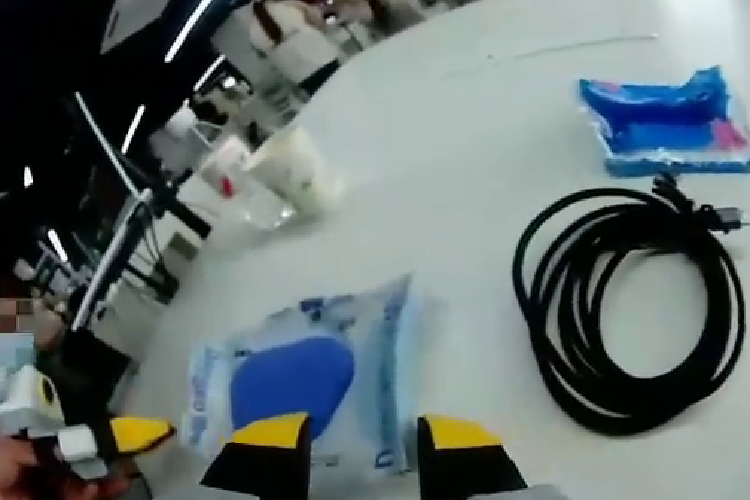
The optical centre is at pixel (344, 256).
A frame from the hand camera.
What translation vector, in cm, points from the camera to the paper cup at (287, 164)? Axes: x right, y down, z forward. [-6.0, -9.1, 26.4]
where is the blue pouch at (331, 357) relative to the camera? answer as x, y, z in cm, using x right, y down, z forward. [-1.4, 5.1, 17.4]
